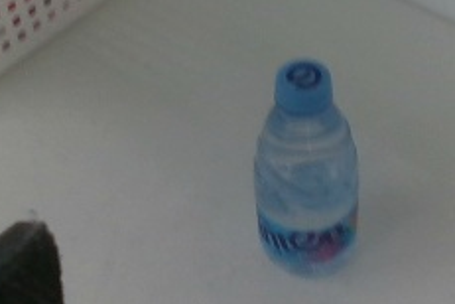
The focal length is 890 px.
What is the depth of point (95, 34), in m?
0.755
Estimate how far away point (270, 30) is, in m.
0.754
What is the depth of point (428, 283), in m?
0.576
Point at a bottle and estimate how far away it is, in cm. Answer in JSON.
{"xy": [306, 156], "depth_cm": 50.6}
